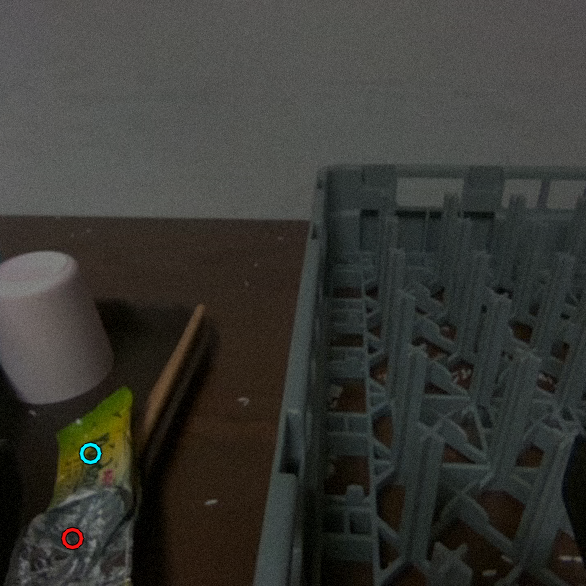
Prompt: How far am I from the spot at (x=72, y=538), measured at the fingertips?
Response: 195 millimeters

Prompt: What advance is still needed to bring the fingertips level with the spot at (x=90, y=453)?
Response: 149 millimeters

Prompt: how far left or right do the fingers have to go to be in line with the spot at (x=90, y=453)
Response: 112 millimeters to the left

